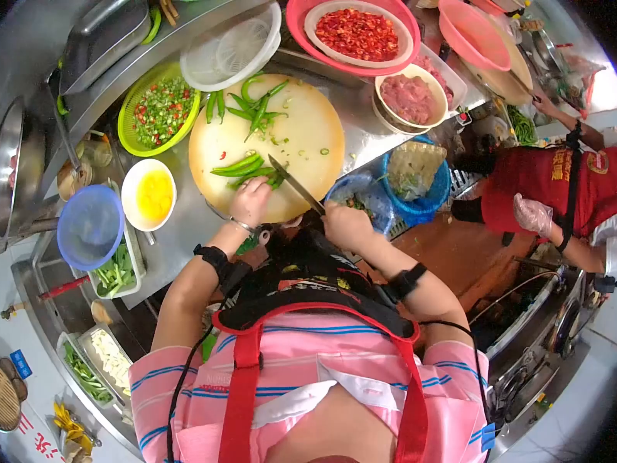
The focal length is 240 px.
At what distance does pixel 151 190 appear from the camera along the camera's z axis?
48.6cm

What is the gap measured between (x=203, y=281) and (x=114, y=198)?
0.349 m

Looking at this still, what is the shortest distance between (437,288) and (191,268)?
0.409 m

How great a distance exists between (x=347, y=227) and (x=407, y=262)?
118 mm

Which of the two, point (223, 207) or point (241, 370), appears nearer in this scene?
point (241, 370)

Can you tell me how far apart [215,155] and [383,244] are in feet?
1.339

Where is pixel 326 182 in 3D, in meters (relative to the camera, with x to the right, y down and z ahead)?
(0.041, -0.109, 0.518)

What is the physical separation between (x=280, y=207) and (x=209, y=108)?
0.297 metres

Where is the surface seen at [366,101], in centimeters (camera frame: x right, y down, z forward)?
(14.9, -32.2, 51.3)

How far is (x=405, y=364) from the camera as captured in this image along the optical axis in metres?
0.193

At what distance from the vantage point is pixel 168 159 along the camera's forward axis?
52.0 cm

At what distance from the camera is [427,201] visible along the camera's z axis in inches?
41.11

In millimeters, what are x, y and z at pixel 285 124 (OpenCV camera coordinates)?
(-50, -248, 505)

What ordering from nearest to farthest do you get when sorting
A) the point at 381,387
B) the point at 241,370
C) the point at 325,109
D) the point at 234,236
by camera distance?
the point at 381,387, the point at 241,370, the point at 234,236, the point at 325,109

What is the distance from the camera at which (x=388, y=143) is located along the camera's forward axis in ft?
1.797

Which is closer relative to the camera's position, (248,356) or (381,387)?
(381,387)

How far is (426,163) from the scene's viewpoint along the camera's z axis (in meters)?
1.000

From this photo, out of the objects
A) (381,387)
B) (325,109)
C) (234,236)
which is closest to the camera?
(381,387)

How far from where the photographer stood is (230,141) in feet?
1.618

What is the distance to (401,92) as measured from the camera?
43.9 centimetres

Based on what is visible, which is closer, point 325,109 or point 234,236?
point 234,236

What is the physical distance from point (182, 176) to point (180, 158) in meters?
0.050

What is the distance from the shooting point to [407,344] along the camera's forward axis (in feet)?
0.700
